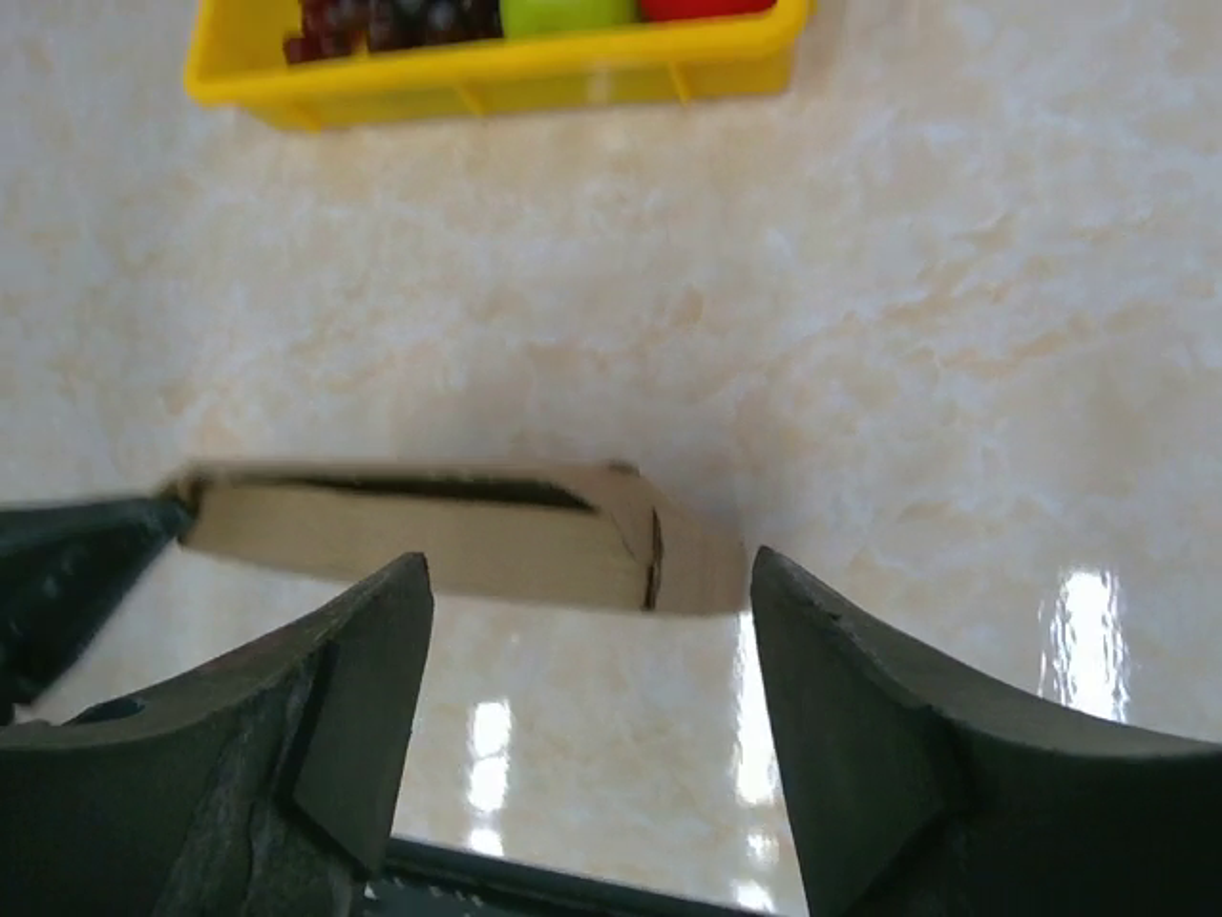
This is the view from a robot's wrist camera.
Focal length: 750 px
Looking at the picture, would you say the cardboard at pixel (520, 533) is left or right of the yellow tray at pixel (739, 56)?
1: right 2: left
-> 2: left
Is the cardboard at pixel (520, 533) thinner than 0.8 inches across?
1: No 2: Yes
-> 1: No
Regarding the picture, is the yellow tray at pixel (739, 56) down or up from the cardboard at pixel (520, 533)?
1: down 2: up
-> 2: up
